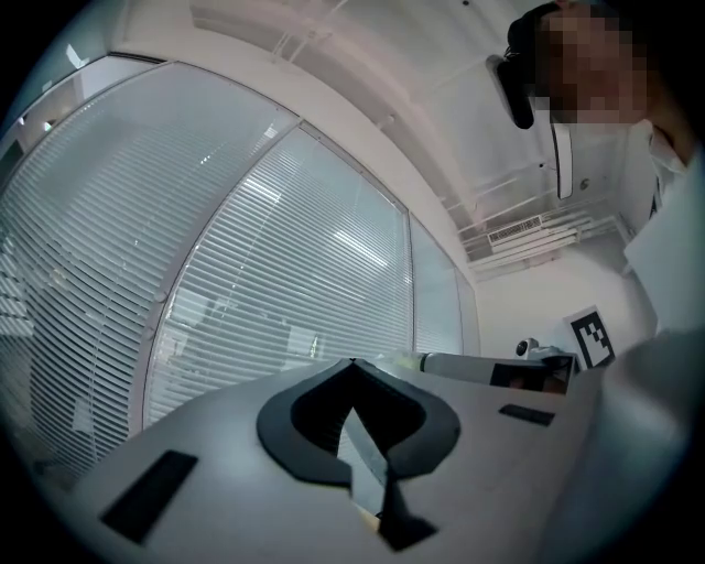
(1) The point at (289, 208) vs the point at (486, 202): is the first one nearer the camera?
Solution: yes
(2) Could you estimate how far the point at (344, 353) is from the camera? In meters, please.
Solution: 0.604m
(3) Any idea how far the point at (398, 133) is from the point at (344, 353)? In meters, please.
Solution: 2.457m
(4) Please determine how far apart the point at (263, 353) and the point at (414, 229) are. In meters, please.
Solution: 1.351m
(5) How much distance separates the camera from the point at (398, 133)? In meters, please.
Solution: 1.659m
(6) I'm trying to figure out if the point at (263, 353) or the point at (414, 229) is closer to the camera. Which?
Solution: the point at (263, 353)
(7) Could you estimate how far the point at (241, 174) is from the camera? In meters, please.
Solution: 0.499m
